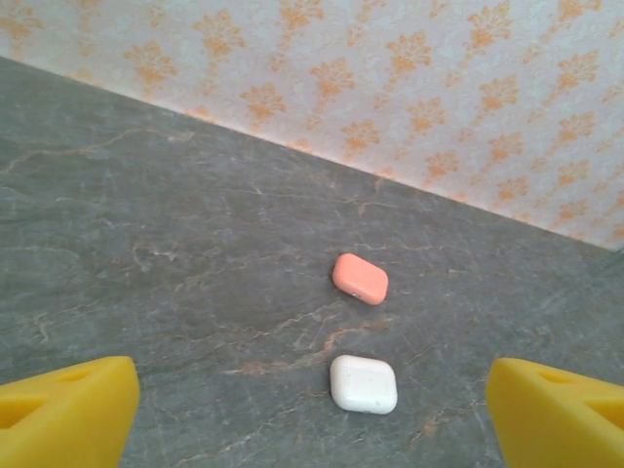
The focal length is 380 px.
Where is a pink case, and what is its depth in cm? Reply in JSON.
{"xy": [360, 278], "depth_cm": 39.0}
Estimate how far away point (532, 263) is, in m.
0.579
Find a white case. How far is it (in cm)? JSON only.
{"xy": [363, 385], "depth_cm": 31.6}
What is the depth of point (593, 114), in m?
0.534
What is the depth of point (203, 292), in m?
0.334
